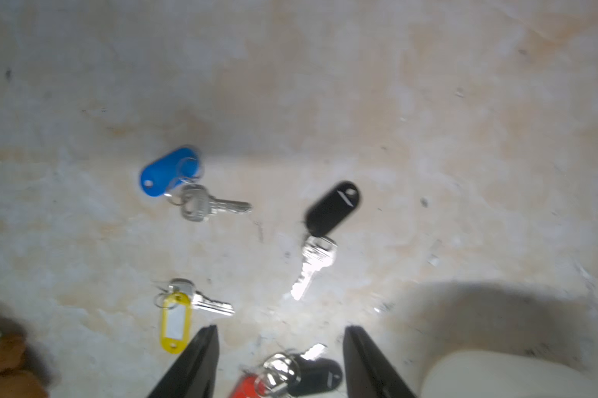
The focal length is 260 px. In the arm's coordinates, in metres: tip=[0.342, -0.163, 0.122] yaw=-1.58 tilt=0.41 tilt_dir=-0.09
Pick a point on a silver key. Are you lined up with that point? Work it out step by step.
Silver key: pixel (319, 247)
Going straight down, the gripper lands at: (284, 253)
Error right in the picture ~ 0.027 m
Error up in the picture ~ 0.004 m
Picture right, in the arm's axes = (cos(yaw), sin(yaw)) = (cos(-1.58), sin(-1.58)) = (-0.009, -1.000)
Picture up, in the arm's axes = (-sin(yaw), cos(yaw)) = (1.000, -0.009)
Move = error right * picture right + error up * picture up = 0.027 * (-0.009, -1.000) + 0.004 * (1.000, -0.009) = (0.004, -0.027) m
New position = tip + move = (0.342, -0.163) + (0.004, -0.027) = (0.346, -0.190) m
Length of the move = sqrt(0.004**2 + (-0.027)**2) = 0.027 m
Lined up (within 0.02 m)? 0.027 >= 0.02, so no
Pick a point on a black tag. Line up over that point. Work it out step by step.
Black tag: pixel (337, 204)
Going straight down, the gripper lands at: (284, 253)
Error right in the picture ~ 0.040 m
Error up in the picture ~ 0.035 m
Picture right, in the arm's axes = (cos(yaw), sin(yaw)) = (cos(-1.58), sin(-1.58)) = (-0.009, -1.000)
Picture up, in the arm's axes = (-sin(yaw), cos(yaw)) = (1.000, -0.009)
Move = error right * picture right + error up * picture up = 0.040 * (-0.009, -1.000) + 0.035 * (1.000, -0.009) = (0.035, -0.040) m
New position = tip + move = (0.342, -0.163) + (0.035, -0.040) = (0.377, -0.203) m
Length of the move = sqrt(0.035**2 + (-0.040)**2) = 0.053 m
Lined up before the move (within 0.02 m)? 0.053 >= 0.02, so no
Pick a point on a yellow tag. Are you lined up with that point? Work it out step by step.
Yellow tag: pixel (176, 305)
Going straight down, the gripper lands at: (284, 253)
Error right in the picture ~ -0.086 m
Error up in the picture ~ -0.038 m
Picture right, in the arm's axes = (cos(yaw), sin(yaw)) = (cos(-1.58), sin(-1.58)) = (-0.009, -1.000)
Picture up, in the arm's axes = (-sin(yaw), cos(yaw)) = (1.000, -0.009)
Move = error right * picture right + error up * picture up = -0.086 * (-0.009, -1.000) + (-0.038) * (1.000, -0.009) = (-0.037, 0.086) m
New position = tip + move = (0.342, -0.163) + (-0.037, 0.086) = (0.305, -0.077) m
Length of the move = sqrt((-0.037)**2 + 0.086**2) = 0.094 m
Lined up (within 0.02 m)? 0.094 >= 0.02, so no
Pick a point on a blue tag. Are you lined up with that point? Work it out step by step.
Blue tag: pixel (181, 163)
Going straight down, the gripper lands at: (284, 253)
Error right in the picture ~ -0.077 m
Error up in the picture ~ 0.066 m
Picture right, in the arm's axes = (cos(yaw), sin(yaw)) = (cos(-1.58), sin(-1.58)) = (-0.009, -1.000)
Picture up, in the arm's axes = (-sin(yaw), cos(yaw)) = (1.000, -0.009)
Move = error right * picture right + error up * picture up = -0.077 * (-0.009, -1.000) + 0.066 * (1.000, -0.009) = (0.067, 0.076) m
New position = tip + move = (0.342, -0.163) + (0.067, 0.076) = (0.409, -0.087) m
Length of the move = sqrt(0.067**2 + 0.076**2) = 0.101 m
Lined up (within 0.02 m)? 0.101 >= 0.02, so no
